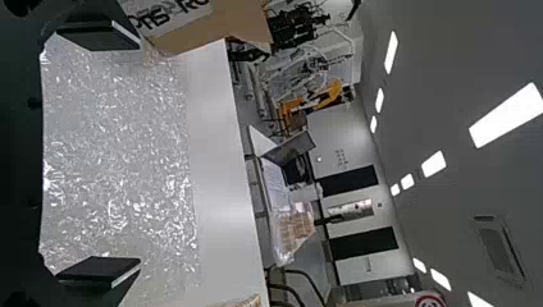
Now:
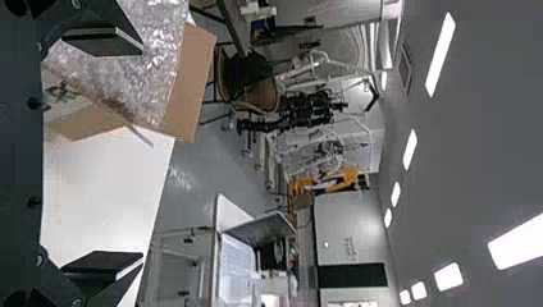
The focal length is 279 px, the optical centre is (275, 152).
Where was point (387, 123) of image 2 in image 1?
[365, 29]
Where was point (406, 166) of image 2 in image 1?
[388, 70]
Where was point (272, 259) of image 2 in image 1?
[295, 173]
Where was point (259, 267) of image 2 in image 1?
[287, 183]
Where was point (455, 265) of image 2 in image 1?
[439, 153]
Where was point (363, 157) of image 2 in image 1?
[347, 69]
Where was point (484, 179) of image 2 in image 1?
[466, 70]
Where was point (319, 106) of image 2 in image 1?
[302, 23]
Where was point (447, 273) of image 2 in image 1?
[432, 161]
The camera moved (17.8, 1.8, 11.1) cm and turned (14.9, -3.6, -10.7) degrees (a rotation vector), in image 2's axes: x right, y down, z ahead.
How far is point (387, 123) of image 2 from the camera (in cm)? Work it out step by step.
In image 1: (365, 29)
Lens distortion: small
Without the rotation = (365, 29) rotated by (-14.9, 3.6, 10.7) degrees = (392, 125)
Parallax in x = 392 - 387 = 5 px, too small to triangulate
Depth ≈ 754.8 cm
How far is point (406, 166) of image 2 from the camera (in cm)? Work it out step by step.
In image 1: (388, 70)
Lens distortion: small
Without the rotation = (388, 70) rotated by (-14.9, 3.6, 10.7) degrees = (412, 167)
Parallax in x = 412 - 406 = 6 px, too small to triangulate
Depth ≈ 621.9 cm
